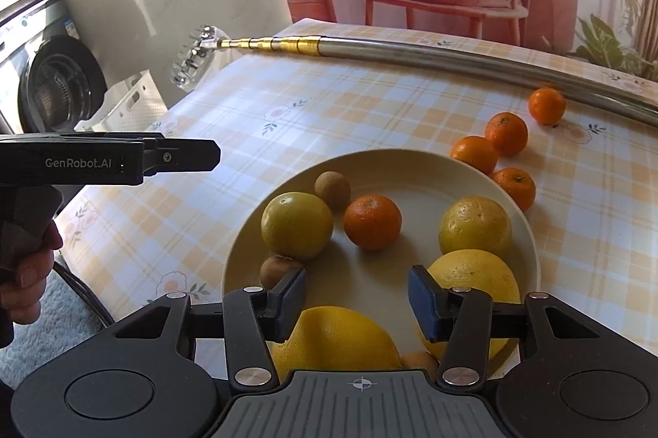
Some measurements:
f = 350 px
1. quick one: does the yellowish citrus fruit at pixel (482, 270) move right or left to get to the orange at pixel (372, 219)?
Left.
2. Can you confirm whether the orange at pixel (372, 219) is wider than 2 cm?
Yes.
